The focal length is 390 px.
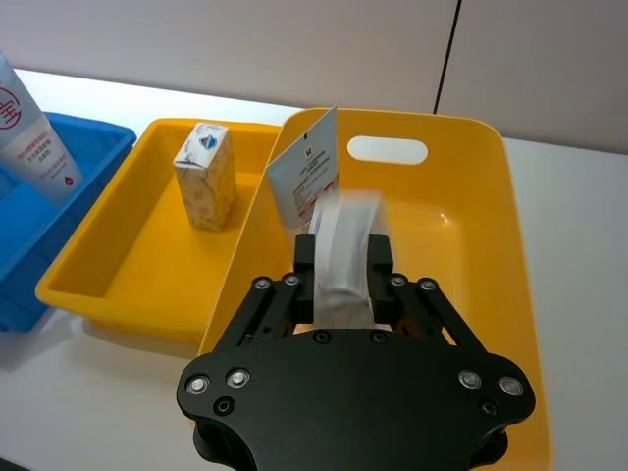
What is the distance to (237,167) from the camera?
0.485 metres

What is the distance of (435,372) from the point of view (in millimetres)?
111

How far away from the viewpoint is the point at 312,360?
0.380ft

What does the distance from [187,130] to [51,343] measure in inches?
10.50

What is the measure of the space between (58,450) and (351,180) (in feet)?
1.199

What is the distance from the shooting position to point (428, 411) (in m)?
0.100

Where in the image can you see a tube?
[345, 256]

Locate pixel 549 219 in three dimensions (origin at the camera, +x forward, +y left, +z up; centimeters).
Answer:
(41.3, -25.3, 1.7)

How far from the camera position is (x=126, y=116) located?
0.563 m

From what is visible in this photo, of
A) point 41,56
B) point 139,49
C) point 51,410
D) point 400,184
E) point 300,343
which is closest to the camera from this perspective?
point 300,343

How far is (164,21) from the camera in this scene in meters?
0.481

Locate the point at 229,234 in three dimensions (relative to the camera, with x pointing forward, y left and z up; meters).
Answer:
(0.439, 0.099, 0.001)

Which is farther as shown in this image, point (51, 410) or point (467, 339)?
point (51, 410)

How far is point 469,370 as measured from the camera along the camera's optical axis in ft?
0.369

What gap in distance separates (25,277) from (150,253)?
11.4 centimetres

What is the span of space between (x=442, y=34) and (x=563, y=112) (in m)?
0.163

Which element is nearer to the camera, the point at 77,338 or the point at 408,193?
the point at 77,338

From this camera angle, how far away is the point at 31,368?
1.167ft
